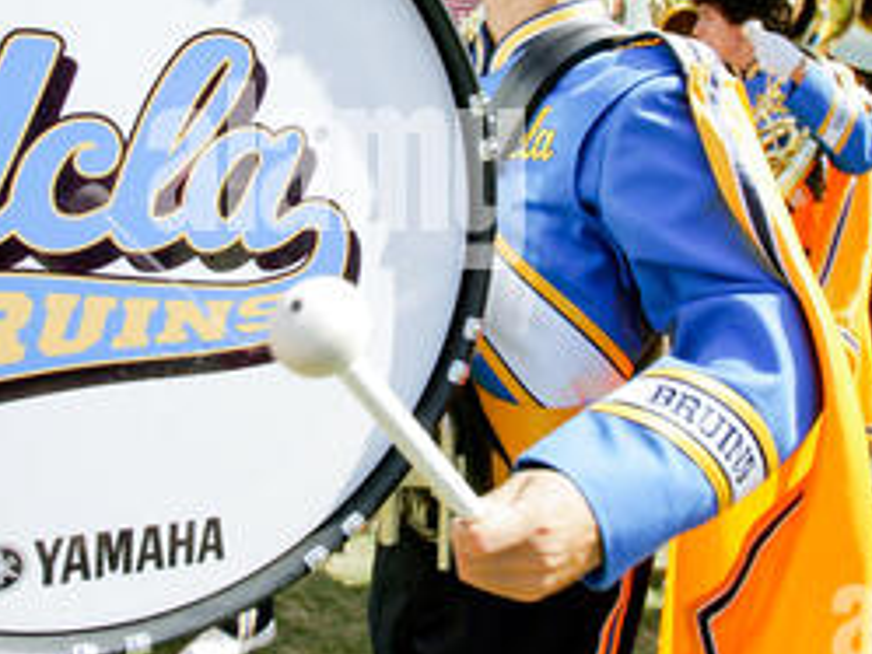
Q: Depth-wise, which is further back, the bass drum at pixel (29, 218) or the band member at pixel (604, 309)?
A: The band member
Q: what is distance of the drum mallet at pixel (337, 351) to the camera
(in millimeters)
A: ~852 mm
